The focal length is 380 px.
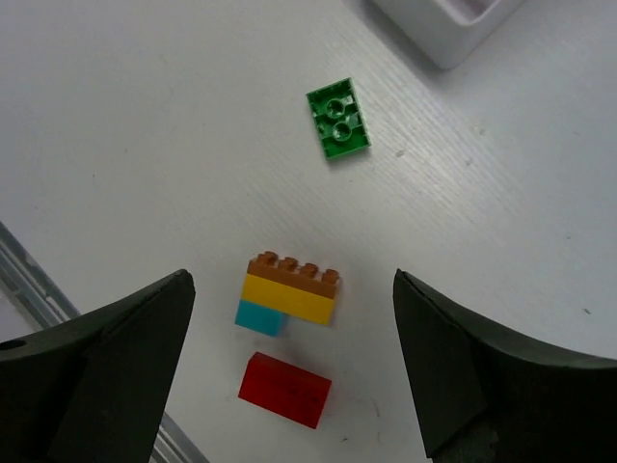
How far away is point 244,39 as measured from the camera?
283mm

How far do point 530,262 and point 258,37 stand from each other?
25.4 cm

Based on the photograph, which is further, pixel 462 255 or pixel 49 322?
pixel 49 322

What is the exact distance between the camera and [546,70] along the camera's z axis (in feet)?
0.81

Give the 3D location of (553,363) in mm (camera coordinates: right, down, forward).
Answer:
(41, 21, 62)

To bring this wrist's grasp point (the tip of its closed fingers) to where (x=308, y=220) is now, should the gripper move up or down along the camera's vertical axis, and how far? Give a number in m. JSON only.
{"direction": "up", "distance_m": 0.029}

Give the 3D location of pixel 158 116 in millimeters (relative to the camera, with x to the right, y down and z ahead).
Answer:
(-120, -97, 301)

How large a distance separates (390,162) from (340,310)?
11.4cm

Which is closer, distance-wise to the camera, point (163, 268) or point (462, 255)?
point (462, 255)

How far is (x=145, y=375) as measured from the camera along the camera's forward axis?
0.11 meters

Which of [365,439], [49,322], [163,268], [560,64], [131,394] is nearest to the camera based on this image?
[131,394]

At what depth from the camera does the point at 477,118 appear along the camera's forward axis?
0.26m

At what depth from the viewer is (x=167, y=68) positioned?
0.972 ft

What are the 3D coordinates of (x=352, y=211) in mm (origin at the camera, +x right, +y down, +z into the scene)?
(32, -19, 277)

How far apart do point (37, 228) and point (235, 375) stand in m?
0.22

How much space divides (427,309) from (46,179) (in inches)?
13.72

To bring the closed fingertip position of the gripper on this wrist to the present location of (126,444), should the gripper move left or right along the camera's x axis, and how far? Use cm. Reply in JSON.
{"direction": "left", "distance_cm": 4.1}

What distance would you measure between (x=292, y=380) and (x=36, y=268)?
0.25 meters

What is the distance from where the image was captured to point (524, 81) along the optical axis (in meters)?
0.25

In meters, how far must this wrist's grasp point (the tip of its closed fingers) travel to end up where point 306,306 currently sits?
0.11

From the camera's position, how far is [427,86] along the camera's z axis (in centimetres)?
26.1

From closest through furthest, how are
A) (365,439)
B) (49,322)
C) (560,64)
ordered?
1. (560,64)
2. (365,439)
3. (49,322)

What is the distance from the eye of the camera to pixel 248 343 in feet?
0.99

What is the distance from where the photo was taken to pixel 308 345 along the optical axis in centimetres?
29.1

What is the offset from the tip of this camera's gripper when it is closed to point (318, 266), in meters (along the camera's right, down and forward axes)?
(0.014, 0.006, 0.135)

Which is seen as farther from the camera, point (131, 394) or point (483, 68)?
point (483, 68)

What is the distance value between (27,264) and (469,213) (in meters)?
0.38
